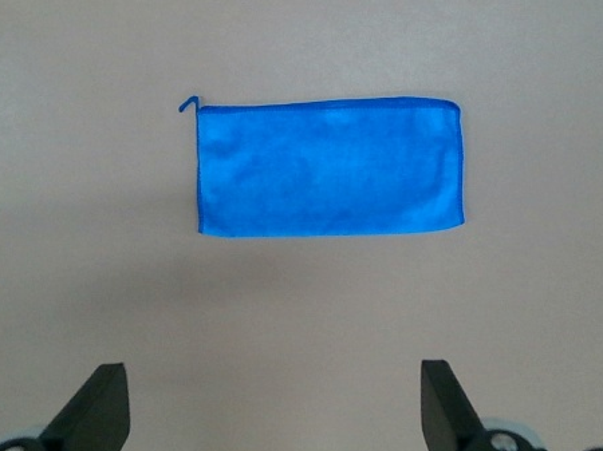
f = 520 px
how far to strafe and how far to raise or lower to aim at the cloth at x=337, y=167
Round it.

0.05 metres to the right, 0.03 metres up

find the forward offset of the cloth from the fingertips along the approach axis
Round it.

0.43 metres

